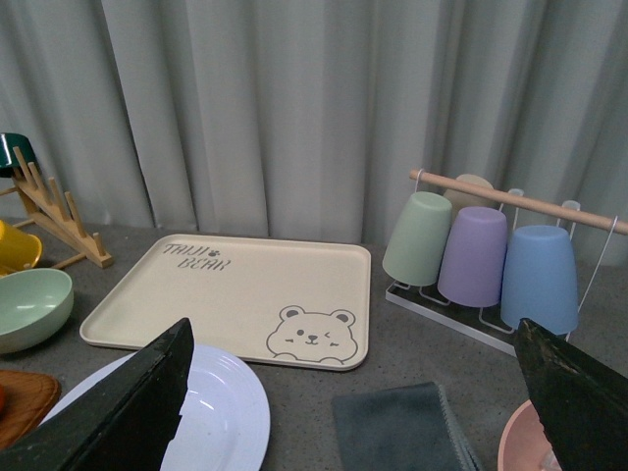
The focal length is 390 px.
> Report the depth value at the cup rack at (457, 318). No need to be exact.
About 53 centimetres from the camera.
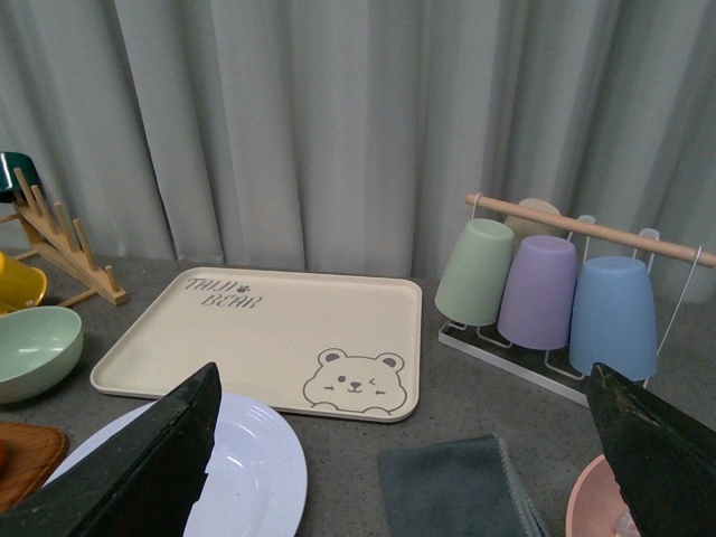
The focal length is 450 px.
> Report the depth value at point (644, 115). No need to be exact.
About 57 centimetres from the camera.
